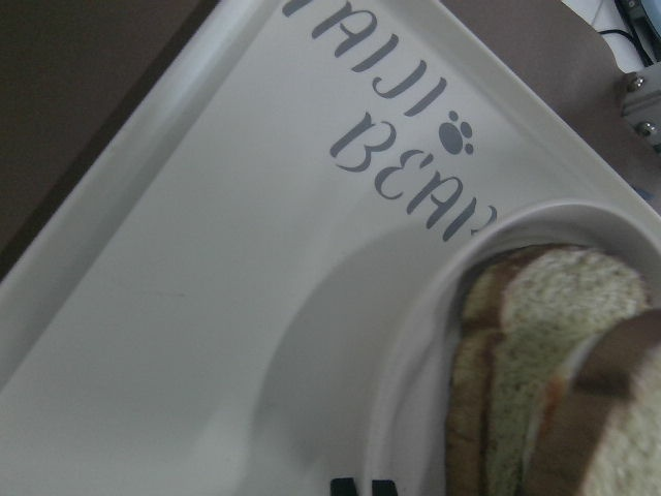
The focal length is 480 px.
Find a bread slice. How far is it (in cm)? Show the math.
Location: (544, 297)
Edge pixels: (446, 455), (593, 249)
Apparent size = √((593 - 446)² + (455 - 249)²) = 253 px
True size ≈ 9.6 cm
Distance = focal length · true size / apparent size = 480 · 9.6 / 253 = 18.2 cm
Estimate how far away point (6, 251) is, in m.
0.141
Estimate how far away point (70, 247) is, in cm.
14.7
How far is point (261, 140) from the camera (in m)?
0.179
